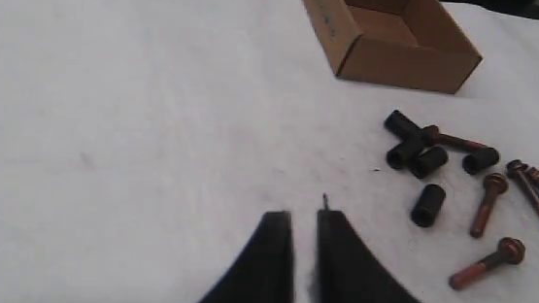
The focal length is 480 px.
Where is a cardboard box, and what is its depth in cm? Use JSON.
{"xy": [384, 29], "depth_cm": 57.7}
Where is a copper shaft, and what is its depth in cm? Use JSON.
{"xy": [477, 228], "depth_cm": 35.8}
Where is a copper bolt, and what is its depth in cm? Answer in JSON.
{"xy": [511, 250], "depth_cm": 34.3}
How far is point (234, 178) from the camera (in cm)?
31.9
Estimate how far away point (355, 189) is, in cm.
35.3
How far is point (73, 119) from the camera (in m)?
0.307
